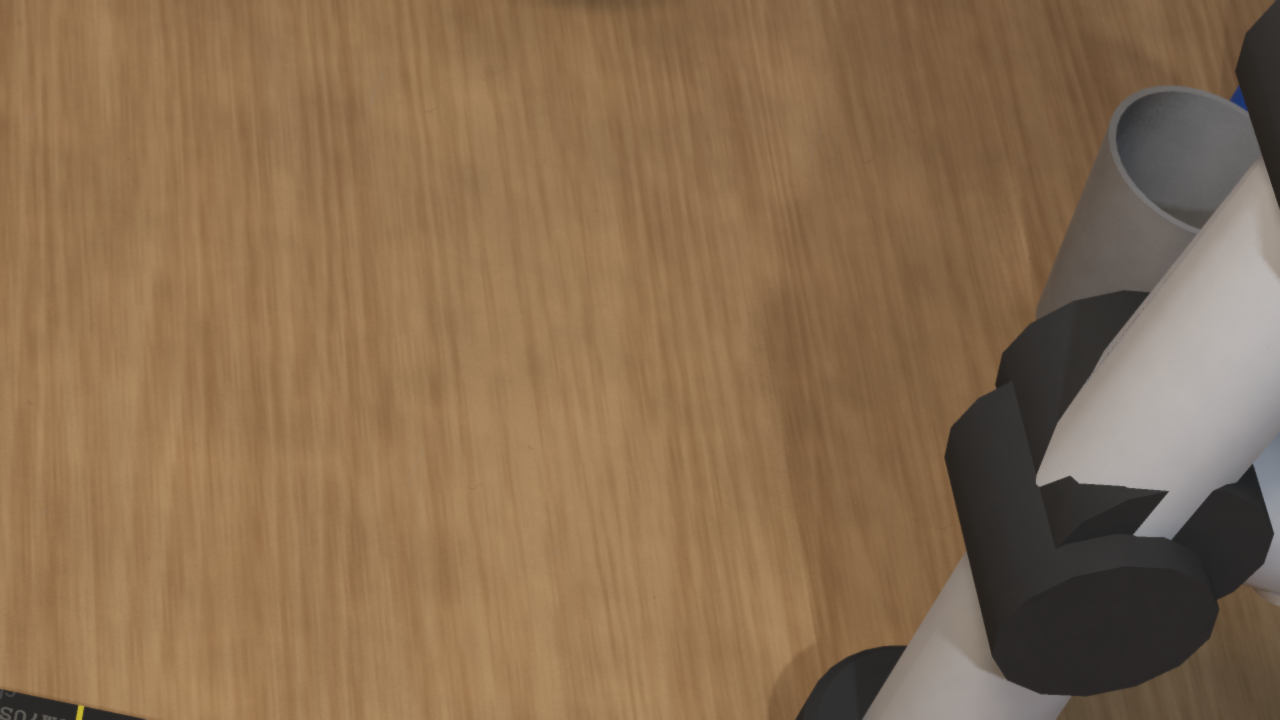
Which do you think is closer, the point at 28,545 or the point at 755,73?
the point at 28,545

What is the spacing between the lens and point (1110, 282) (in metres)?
1.449

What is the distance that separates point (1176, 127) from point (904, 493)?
18.4 cm

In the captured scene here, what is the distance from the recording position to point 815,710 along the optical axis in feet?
4.276

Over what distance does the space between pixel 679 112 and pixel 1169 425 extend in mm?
428

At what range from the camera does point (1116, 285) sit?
144.8 centimetres

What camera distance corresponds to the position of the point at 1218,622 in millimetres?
1433

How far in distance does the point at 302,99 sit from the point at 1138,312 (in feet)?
1.386

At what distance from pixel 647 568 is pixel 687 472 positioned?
5.1cm

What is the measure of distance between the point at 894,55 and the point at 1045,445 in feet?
1.396

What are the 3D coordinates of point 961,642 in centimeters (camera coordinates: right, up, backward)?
(10.5, -9.2, -123.0)

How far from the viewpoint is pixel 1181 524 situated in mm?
1167

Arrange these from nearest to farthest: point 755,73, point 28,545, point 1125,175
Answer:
point 28,545, point 1125,175, point 755,73

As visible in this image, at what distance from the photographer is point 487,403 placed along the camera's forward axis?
1392 mm

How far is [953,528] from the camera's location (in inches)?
56.00

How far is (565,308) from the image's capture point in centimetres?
143.4

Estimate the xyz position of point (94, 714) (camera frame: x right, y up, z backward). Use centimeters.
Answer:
(-17.9, -11.6, -123.6)

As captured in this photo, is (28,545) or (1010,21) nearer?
(28,545)

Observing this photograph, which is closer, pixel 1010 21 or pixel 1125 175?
pixel 1125 175

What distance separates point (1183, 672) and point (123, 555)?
40.1 centimetres

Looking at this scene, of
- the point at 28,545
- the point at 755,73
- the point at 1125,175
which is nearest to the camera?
the point at 28,545

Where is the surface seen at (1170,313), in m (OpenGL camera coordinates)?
(0.158, 0.014, -1.123)

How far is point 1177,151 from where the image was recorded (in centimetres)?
147.9
